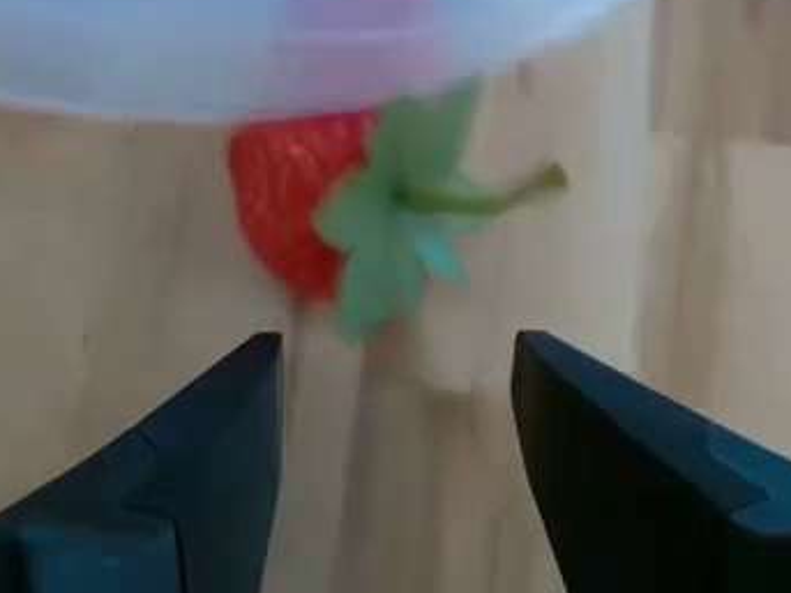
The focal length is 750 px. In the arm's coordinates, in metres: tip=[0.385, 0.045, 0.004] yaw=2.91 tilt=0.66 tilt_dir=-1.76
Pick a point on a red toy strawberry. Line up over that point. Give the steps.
Red toy strawberry: pixel (287, 197)
Where the gripper would land: (394, 381)
Gap right in the picture ≈ -0.016 m
Gap up in the picture ≈ 0.023 m
Picture right, in the arm's axes = (cos(yaw), sin(yaw)) = (cos(2.91), sin(2.91)) = (-0.973, 0.230)
Picture up, in the arm's axes = (-sin(yaw), cos(yaw)) = (-0.230, -0.973)
Move = gap right × picture right + gap up × picture up = -0.016 × (-0.973, 0.230) + 0.023 × (-0.230, -0.973) = (0.010, -0.026) m
Target = tip + move = (0.385, 0.045) + (0.010, -0.026) = (0.395, 0.019) m
Distance to move = √(0.010² + (-0.026)²) = 0.028 m
Already lined up (within 0.02 m)? 0.028 ≥ 0.02, so no
